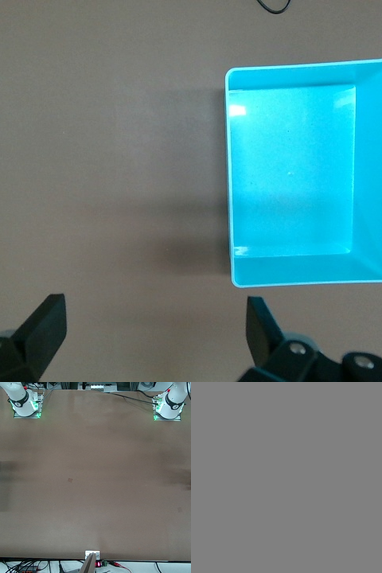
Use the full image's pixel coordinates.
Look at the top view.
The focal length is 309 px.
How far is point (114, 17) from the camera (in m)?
0.517
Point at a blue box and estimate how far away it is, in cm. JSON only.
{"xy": [376, 159], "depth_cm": 46.8}
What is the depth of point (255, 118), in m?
0.527
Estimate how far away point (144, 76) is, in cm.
52.7
